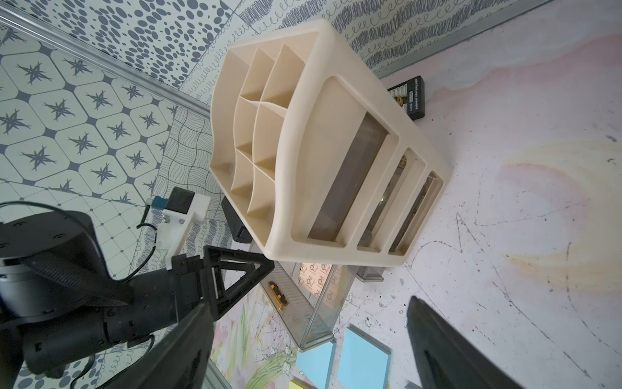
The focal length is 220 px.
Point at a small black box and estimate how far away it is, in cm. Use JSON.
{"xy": [409, 98], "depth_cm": 37.9}
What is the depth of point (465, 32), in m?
0.365
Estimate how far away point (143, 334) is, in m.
0.209
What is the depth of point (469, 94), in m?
0.328
